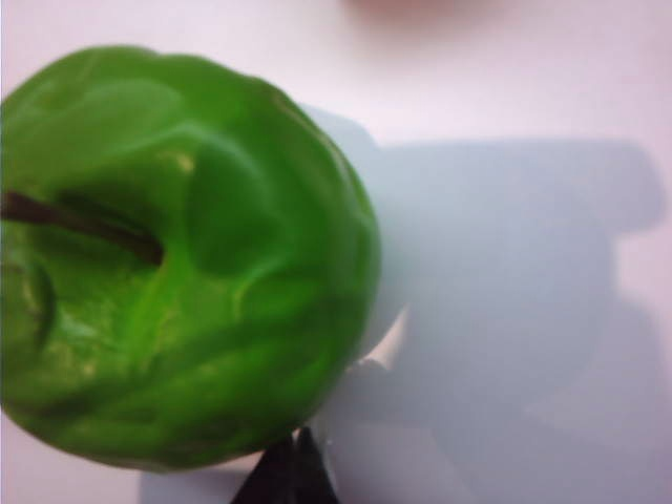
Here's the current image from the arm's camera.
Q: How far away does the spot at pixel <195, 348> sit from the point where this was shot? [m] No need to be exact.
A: 0.06 m.
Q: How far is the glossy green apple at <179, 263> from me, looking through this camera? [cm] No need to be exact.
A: 7 cm.
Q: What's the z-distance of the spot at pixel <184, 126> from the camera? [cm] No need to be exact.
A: 7 cm.
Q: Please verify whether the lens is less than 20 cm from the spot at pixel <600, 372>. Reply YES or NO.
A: YES.
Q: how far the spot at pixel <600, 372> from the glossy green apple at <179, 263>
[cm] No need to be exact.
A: 11 cm.
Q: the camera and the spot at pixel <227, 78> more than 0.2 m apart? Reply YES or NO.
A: NO.
